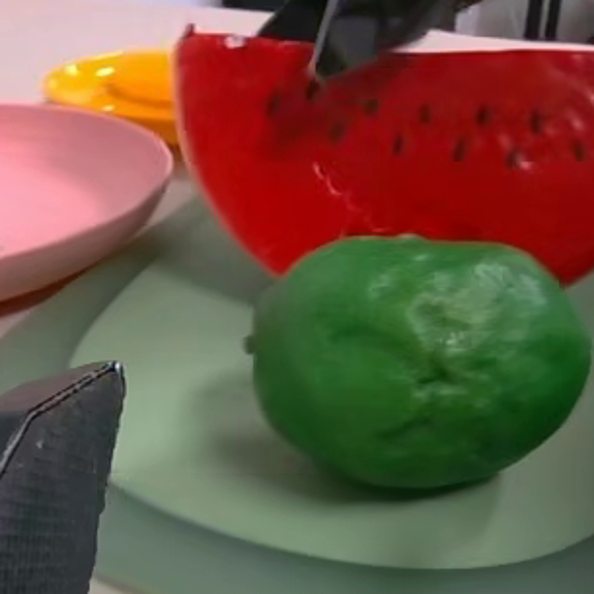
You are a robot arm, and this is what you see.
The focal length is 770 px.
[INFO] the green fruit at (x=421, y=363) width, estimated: 7.0 cm
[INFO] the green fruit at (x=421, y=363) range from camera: 14.2 cm
